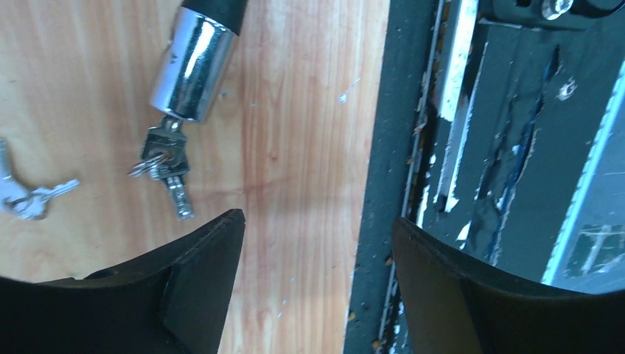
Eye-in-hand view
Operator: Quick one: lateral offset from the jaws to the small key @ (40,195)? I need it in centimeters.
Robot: 13 centimeters to the left to line up with the small key @ (40,195).
